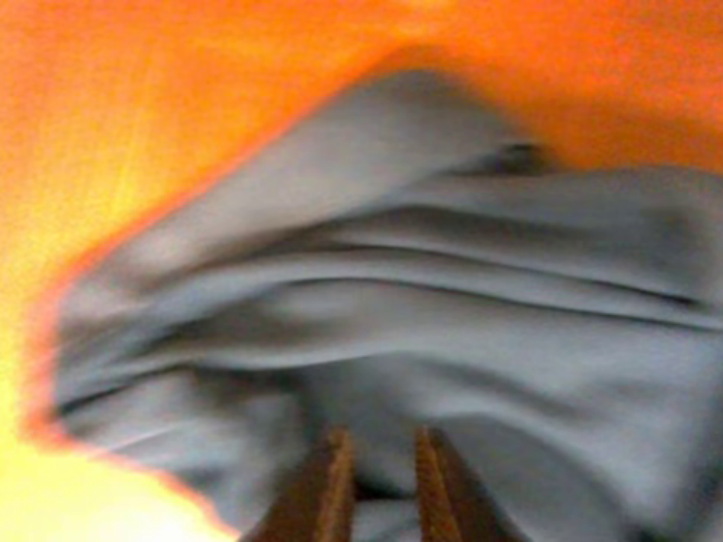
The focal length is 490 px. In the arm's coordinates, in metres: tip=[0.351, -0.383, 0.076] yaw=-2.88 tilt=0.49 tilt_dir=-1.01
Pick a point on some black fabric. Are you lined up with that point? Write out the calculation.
Black fabric: at (615, 321)
Where the gripper would land: (433, 372)
Gap right in the image ≈ 0.065 m
Gap up in the image ≈ 0.020 m
Image right, in the arm's axes = (cos(yaw), sin(yaw)) = (cos(-2.88), sin(-2.88)) = (-0.966, -0.259)
Image up, in the arm's axes = (-sin(yaw), cos(yaw)) = (0.259, -0.966)
Move = gap right × image right + gap up × image up = 0.065 × (-0.966, -0.259) + 0.020 × (0.259, -0.966) = (-0.058, -0.036) m
New position = tip + move = (0.351, -0.383) + (-0.058, -0.036) = (0.293, -0.419) m
Distance to move = √((-0.058)² + (-0.036)²) = 0.068 m
Lined up (within 0.02 m)? 0.068 ≥ 0.02, so no
